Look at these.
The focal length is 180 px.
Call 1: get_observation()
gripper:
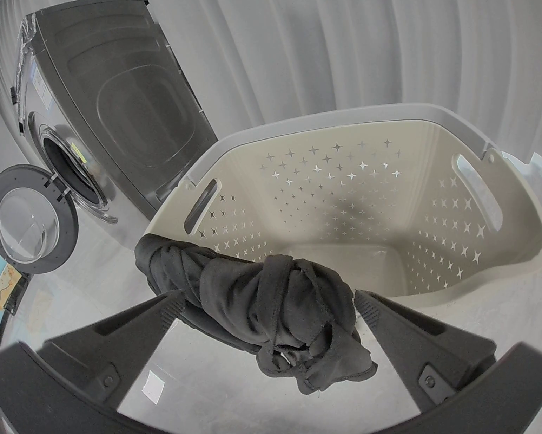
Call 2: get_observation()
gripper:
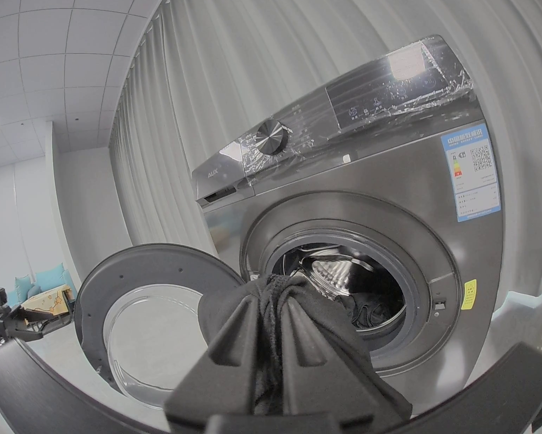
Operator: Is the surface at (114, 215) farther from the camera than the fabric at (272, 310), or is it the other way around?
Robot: The surface at (114, 215) is the more distant one.
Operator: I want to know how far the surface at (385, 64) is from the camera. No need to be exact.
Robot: Somewhere near 164 millimeters.
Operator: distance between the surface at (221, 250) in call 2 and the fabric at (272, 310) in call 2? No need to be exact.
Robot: They're about 430 millimeters apart.
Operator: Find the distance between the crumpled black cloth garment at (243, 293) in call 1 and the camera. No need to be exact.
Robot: Depth: 129 millimeters.
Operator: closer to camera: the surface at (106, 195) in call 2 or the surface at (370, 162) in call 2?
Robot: The surface at (370, 162) in call 2 is closer.
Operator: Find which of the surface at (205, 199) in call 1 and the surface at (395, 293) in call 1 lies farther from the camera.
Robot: That would be the surface at (395, 293) in call 1.
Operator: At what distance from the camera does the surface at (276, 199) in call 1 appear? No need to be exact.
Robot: Around 403 millimeters.
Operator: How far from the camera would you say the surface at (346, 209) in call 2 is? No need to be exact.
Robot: The surface at (346, 209) in call 2 sits about 265 millimeters away.
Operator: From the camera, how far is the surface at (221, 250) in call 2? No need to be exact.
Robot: 487 millimeters or so.
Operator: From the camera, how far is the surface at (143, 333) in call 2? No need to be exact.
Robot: Around 293 millimeters.
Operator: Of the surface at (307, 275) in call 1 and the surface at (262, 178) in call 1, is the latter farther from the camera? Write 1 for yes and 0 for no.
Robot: 1
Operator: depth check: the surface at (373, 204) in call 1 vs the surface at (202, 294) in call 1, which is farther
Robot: It's the surface at (373, 204) in call 1.
